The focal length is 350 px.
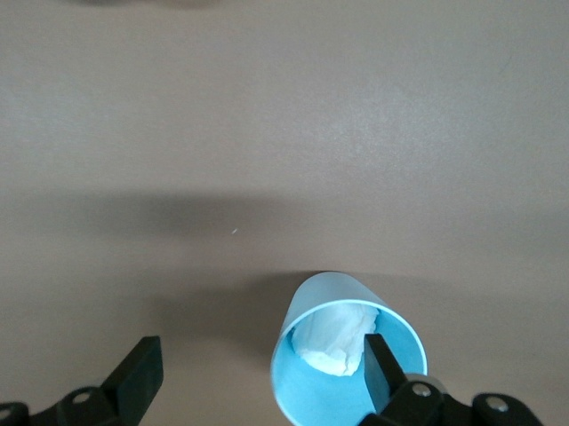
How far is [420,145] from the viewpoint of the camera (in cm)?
22.9

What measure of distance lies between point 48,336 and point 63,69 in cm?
19.2

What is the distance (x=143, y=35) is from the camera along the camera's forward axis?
0.731 ft

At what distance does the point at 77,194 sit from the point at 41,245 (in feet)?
0.154

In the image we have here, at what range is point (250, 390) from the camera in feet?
0.839

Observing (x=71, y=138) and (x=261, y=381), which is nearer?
(x=71, y=138)

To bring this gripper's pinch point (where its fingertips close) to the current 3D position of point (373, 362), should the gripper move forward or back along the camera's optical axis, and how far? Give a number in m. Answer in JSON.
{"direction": "back", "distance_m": 0.033}

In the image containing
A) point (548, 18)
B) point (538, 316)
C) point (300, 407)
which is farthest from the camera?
point (538, 316)

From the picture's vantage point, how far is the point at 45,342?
0.832ft

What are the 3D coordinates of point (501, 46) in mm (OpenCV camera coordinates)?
(139, -109, 220)

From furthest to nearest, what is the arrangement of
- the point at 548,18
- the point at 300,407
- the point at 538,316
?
the point at 538,316 > the point at 548,18 > the point at 300,407

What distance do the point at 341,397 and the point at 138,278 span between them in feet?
0.520

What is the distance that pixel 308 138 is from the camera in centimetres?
23.0

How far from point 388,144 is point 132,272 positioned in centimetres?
20.0

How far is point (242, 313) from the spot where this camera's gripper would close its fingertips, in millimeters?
87

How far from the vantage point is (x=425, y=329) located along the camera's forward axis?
9.69 inches

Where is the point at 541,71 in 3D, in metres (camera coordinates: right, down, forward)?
(0.166, -0.093, 0.222)

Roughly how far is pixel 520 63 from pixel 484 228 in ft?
0.361

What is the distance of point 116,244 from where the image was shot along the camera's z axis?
0.795ft

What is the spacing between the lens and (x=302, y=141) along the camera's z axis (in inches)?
9.06

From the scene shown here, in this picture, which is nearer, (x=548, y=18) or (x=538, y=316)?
(x=548, y=18)

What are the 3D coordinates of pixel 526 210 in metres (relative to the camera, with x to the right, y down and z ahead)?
(0.164, -0.002, 0.233)

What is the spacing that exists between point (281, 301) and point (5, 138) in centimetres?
22.1

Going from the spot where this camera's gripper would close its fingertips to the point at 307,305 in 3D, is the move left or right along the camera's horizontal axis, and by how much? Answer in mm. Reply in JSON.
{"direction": "right", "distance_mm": 22}

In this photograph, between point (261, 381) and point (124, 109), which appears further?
point (261, 381)

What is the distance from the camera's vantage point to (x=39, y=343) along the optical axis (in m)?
0.254

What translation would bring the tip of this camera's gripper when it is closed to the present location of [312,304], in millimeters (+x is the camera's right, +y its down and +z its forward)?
(24, -14, 11)
